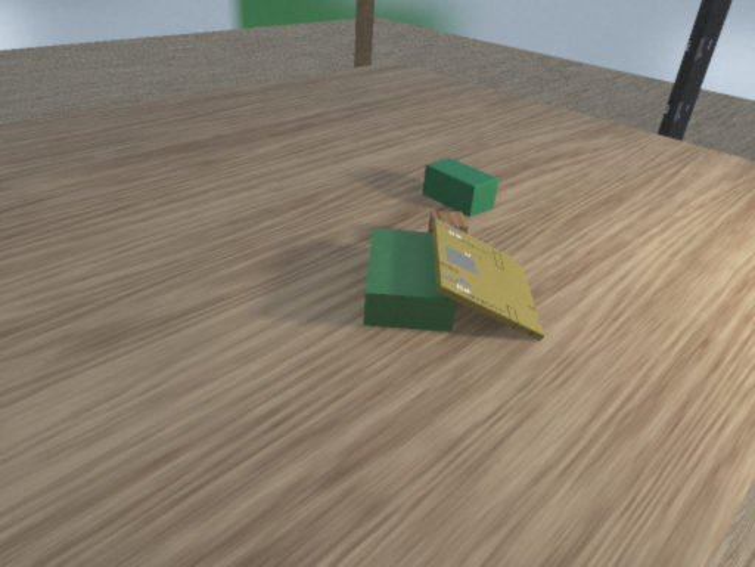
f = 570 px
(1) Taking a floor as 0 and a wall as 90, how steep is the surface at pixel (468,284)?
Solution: 24 deg
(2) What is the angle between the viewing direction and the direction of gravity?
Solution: 57 deg
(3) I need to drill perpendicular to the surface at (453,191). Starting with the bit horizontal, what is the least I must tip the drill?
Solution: 0 deg
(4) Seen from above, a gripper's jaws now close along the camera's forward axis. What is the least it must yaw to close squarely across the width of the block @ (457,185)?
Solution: 49 deg
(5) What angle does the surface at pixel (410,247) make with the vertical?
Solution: 90 deg
